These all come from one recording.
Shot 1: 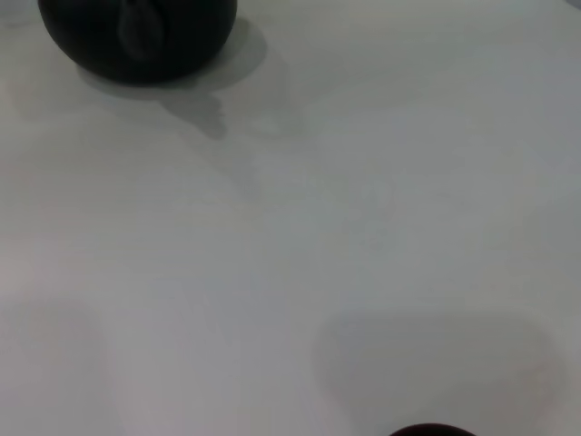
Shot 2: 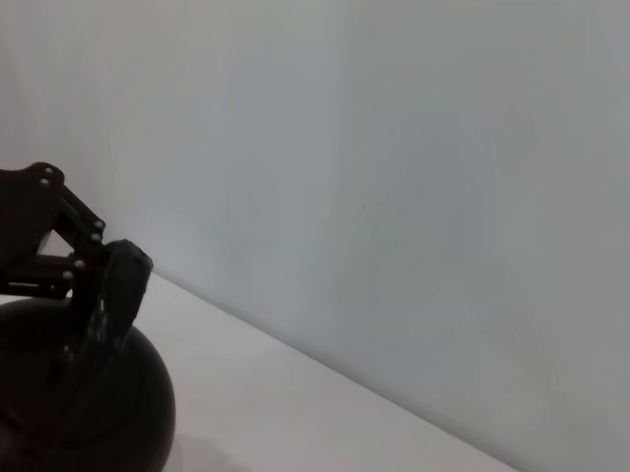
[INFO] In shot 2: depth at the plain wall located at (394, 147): 42 cm
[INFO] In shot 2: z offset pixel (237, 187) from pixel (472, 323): 15 cm
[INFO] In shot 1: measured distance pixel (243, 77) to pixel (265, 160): 9 cm
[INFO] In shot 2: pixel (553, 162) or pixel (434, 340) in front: Pixel (553, 162)
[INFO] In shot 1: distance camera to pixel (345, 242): 27 cm
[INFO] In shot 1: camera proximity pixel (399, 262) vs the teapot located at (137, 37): Pixel (399, 262)
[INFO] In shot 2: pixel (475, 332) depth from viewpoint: 40 cm
